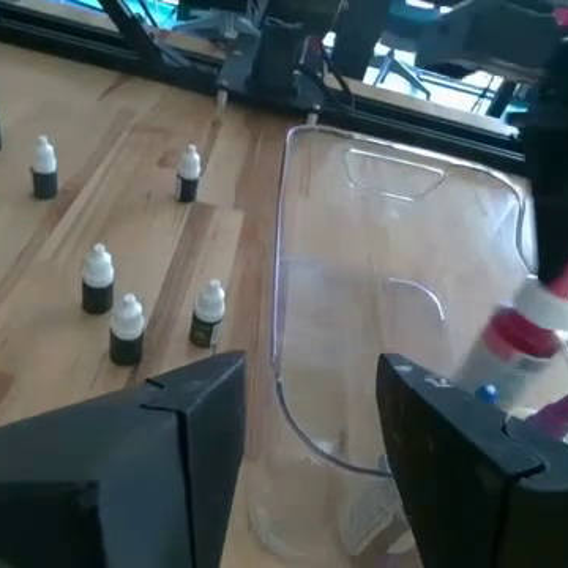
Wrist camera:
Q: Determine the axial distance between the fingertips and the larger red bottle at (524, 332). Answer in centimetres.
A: 11.7 centimeters
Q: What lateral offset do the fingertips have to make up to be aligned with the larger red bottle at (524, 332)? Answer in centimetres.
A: right 10.6 centimeters
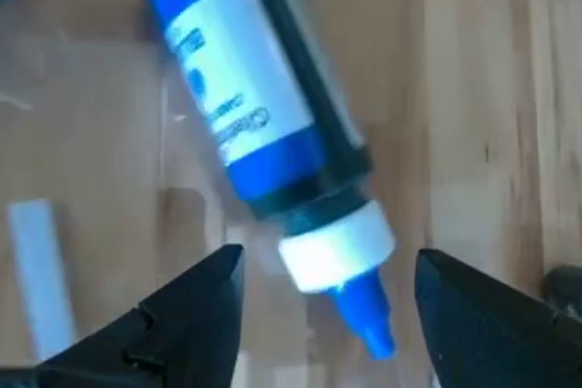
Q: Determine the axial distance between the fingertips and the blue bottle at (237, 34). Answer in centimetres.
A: 1.7 centimeters
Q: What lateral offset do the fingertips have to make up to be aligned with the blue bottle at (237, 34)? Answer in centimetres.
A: left 2.3 centimeters
